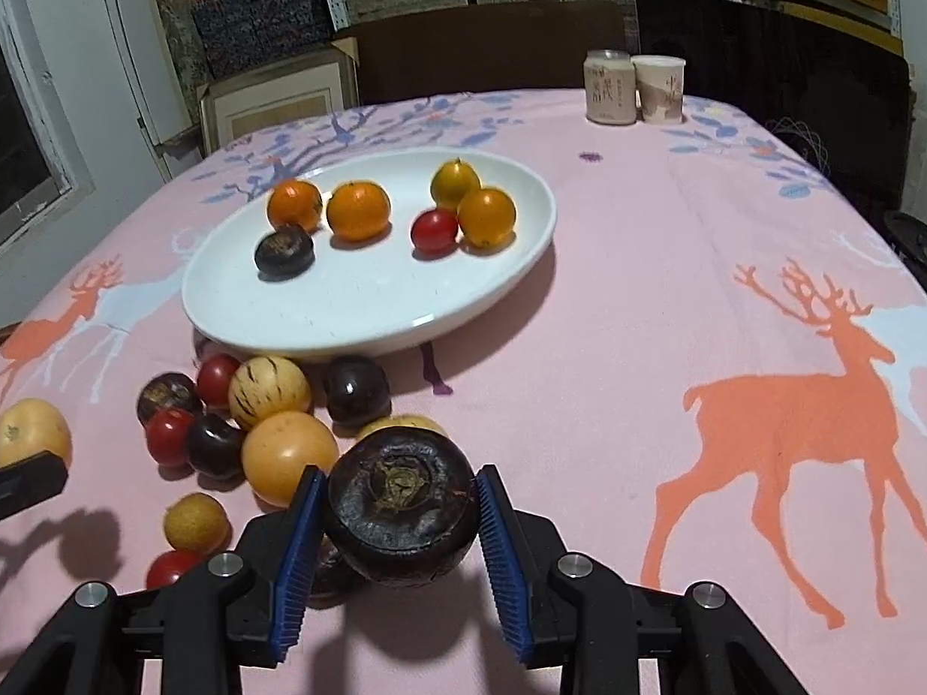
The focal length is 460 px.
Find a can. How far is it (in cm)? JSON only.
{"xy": [609, 78], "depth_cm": 42.9}
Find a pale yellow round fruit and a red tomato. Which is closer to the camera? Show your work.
Pale yellow round fruit: pixel (268, 386), depth ~ 20.2 cm
Red tomato: pixel (434, 230), depth ~ 28.4 cm
Comparison: 20.2 < 28.4
Answer: pale yellow round fruit
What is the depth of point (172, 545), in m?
0.17
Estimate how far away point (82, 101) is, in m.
1.05
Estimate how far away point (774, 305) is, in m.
0.21
